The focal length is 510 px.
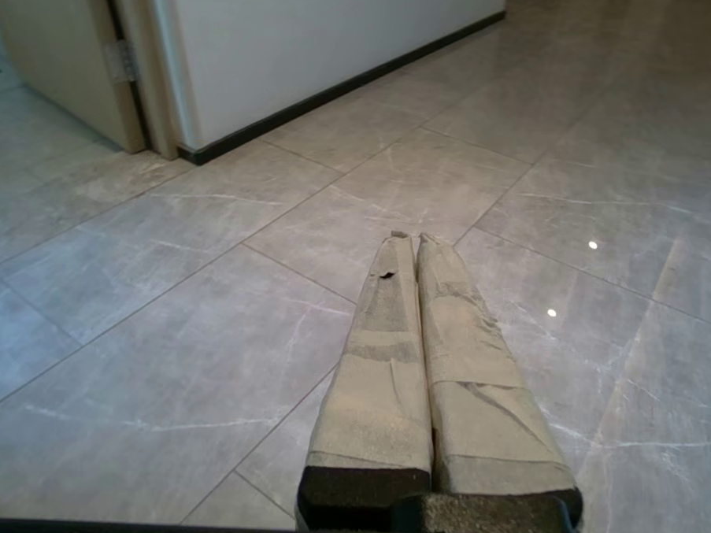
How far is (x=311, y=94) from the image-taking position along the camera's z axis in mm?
1804

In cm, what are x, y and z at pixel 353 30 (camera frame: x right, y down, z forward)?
(-0.6, -84.3, 184.0)

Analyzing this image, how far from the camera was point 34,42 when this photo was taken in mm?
1678

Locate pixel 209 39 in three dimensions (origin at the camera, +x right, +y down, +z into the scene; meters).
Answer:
(-0.390, -0.604, 1.379)

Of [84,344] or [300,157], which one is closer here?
[84,344]

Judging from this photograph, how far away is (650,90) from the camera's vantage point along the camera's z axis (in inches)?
82.19

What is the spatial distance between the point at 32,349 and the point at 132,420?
0.281 metres

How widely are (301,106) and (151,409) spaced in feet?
4.004

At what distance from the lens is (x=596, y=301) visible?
1104 millimetres

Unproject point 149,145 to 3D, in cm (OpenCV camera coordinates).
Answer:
(-63.2, -37.2, 158.9)

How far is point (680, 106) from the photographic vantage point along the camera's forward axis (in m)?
1.963

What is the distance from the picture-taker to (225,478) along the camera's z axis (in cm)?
78.5

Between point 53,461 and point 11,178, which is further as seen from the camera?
point 11,178

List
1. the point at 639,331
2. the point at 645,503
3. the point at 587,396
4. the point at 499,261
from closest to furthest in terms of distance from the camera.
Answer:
the point at 645,503 < the point at 587,396 < the point at 639,331 < the point at 499,261

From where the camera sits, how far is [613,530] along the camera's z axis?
2.328ft

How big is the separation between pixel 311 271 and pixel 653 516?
0.780m

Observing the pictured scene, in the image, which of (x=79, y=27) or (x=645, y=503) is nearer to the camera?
(x=645, y=503)

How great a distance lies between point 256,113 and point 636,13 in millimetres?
2686

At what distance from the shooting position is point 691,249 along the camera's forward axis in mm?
1257

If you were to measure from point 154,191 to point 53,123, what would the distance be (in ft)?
2.072

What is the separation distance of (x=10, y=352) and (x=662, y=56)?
2.842 m

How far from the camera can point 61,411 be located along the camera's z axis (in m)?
0.868

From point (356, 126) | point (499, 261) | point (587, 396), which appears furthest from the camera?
point (356, 126)
